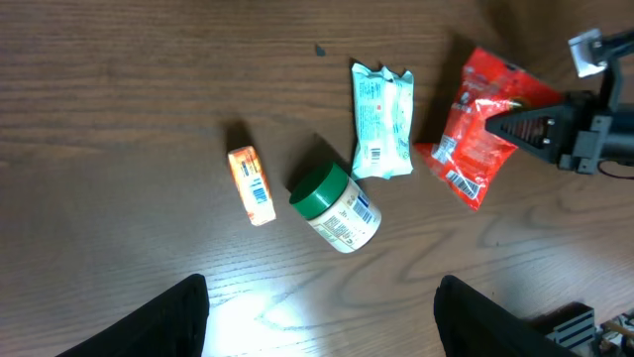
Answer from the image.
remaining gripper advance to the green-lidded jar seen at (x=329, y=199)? 8.1 inches
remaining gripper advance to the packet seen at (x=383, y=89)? 12.2 inches
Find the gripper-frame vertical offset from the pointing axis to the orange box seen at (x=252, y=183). down by 2.6 inches
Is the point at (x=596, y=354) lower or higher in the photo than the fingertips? lower
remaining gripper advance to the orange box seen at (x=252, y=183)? 7.9 inches
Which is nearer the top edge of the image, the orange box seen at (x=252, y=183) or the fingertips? the orange box seen at (x=252, y=183)
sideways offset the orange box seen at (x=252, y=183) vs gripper left by 2.5 inches
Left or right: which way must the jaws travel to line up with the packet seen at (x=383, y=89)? right
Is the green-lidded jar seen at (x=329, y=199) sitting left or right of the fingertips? right
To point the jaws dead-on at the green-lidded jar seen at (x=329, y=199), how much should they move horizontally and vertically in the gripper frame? right by 0.4 inches / down by 3.4 inches
